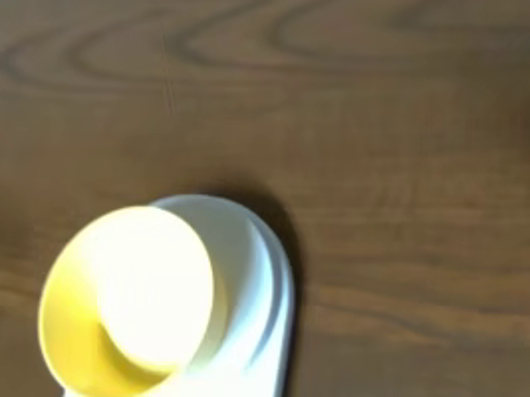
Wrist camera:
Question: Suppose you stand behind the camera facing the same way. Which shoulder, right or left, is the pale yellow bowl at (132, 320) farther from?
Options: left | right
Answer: right

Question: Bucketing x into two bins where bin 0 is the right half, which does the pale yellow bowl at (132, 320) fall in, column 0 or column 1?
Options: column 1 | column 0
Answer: column 1

